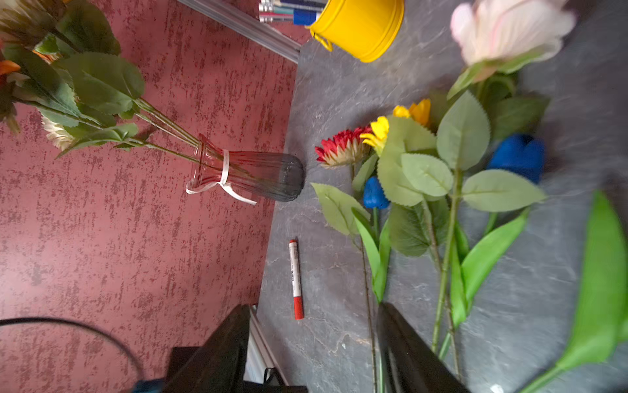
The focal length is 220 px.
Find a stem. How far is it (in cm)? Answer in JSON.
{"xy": [541, 381], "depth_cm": 16.0}
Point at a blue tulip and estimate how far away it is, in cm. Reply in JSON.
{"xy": [520, 153], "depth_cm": 16.6}
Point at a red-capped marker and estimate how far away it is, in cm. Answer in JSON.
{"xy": [293, 242], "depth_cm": 47.6}
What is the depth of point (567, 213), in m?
0.16
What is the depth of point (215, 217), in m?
0.59
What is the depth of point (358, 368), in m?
0.30
